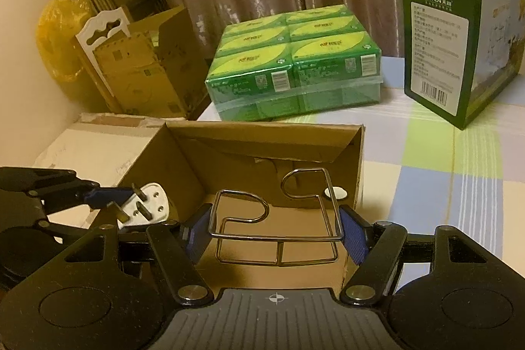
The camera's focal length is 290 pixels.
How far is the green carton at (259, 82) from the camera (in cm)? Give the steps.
True size ≈ 12.8 cm
Opposite edges: (208, 91), (293, 77)
Size in pixels = √((293 - 208)² + (91 - 77)²) = 86 px
Depth = focal length × true size / size in pixels = 290 × 12.8 / 86 = 43.2 cm
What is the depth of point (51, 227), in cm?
12.4
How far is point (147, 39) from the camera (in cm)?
90.4
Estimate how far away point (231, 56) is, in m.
0.454
